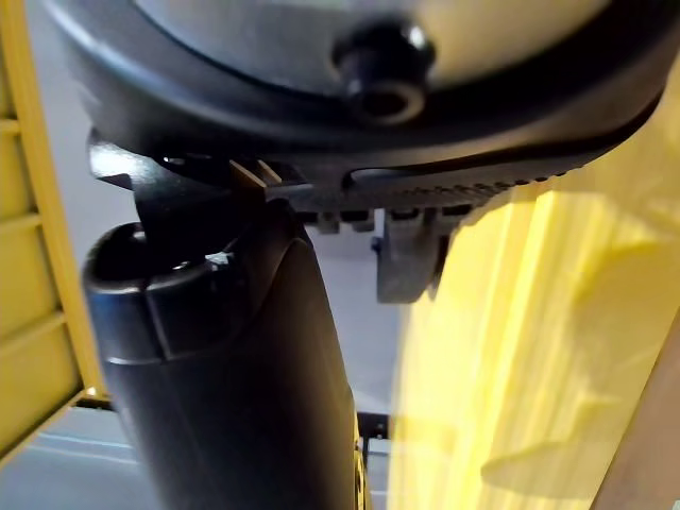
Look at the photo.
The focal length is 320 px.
Query: depth from camera for the surface at 534,153
Round it. Use a full sentence.
Result: The distance between the lens and the surface at 534,153 is 7 cm.
Query: Please tell me the depth of the surface at 482,241 as seen from the camera. Round it. Use a full sentence.
Result: By my estimate, the surface at 482,241 is 9 cm from the camera.
Query: From where the camera stands, is the surface at 460,398 or the surface at 321,159 closer? Use a full sentence.
Result: Comparing the surface at 460,398 with the surface at 321,159, the nearer to the camera is the surface at 321,159.
Query: Next, the distance between the surface at 321,159 and the surface at 166,103. Round it. Use a full sentence.
Result: A straight line from the surface at 321,159 to the surface at 166,103 would be 3 cm long.
